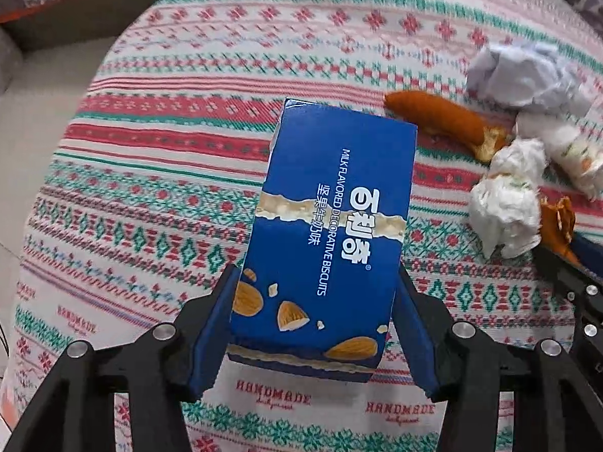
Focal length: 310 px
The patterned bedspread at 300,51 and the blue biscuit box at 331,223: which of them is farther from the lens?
The patterned bedspread
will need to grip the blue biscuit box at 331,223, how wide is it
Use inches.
2.1 inches
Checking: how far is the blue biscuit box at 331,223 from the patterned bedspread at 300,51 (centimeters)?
15.4 centimeters
